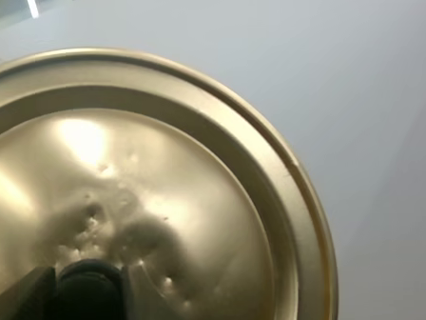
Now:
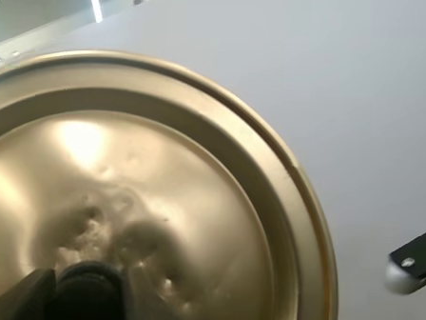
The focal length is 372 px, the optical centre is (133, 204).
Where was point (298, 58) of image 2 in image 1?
[222, 56]
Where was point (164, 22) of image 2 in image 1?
[90, 22]
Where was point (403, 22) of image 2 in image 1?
[313, 22]
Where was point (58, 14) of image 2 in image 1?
out of view
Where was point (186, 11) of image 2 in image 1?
[112, 11]
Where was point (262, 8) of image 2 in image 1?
[186, 8]
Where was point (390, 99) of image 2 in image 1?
[307, 93]
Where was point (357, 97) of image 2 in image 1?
[278, 92]
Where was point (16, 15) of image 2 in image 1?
out of view
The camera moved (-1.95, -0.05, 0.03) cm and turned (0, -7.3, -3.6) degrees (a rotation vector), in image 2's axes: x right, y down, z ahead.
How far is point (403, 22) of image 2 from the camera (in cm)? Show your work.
Same point in image 1: (313, 22)
Lens distortion: too large to triangulate
Depth by eye ≈ 45.9 cm
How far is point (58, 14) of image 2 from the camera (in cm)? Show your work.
Same point in image 1: out of view, so can't triangulate
Depth by eye ≈ 288.1 cm
